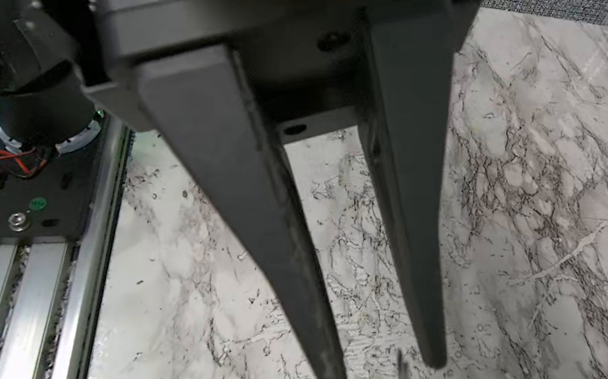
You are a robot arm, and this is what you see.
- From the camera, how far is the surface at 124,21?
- approximately 9.6 centimeters
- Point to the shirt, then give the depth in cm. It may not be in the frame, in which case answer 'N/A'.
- N/A
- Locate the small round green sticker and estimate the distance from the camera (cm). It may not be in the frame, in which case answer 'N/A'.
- 36,206, 37.9 centimeters
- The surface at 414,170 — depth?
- approximately 9.6 centimeters
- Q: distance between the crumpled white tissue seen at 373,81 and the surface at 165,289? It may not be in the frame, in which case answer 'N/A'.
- N/A
